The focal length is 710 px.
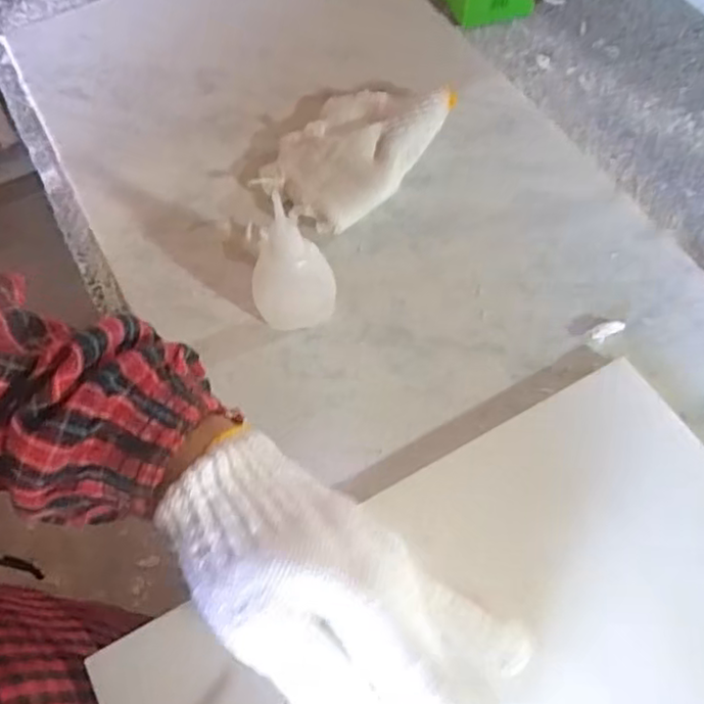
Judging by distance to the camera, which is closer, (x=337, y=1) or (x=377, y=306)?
(x=377, y=306)

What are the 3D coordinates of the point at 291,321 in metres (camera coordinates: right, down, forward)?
(-0.034, -0.017, 0.398)

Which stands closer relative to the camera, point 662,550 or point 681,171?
point 662,550

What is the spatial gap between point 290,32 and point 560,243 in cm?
27.7

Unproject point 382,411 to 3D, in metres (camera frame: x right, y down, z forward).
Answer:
(0.017, 0.032, 0.382)

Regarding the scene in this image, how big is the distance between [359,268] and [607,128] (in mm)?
201

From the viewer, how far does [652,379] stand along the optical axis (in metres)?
0.377

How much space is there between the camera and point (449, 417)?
378 mm

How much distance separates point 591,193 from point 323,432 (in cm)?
23.1

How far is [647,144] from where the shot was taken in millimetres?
475

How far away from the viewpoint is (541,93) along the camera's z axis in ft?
1.659

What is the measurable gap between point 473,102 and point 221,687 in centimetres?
39.6

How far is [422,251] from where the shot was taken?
43.4cm

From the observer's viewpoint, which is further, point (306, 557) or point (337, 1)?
point (337, 1)

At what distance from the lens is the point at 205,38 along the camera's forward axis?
1.827 feet

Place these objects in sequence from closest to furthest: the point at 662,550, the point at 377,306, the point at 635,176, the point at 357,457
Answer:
1. the point at 662,550
2. the point at 357,457
3. the point at 377,306
4. the point at 635,176

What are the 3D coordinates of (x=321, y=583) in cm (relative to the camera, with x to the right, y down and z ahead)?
(-1.0, 7.9, 23.6)

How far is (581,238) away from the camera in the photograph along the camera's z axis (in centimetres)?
42.5

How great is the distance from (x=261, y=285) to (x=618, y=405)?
195mm

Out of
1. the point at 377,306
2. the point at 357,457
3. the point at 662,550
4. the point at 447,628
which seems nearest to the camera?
the point at 447,628

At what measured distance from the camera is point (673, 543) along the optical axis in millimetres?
326

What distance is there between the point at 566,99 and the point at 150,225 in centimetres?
29.7

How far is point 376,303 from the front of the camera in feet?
1.355
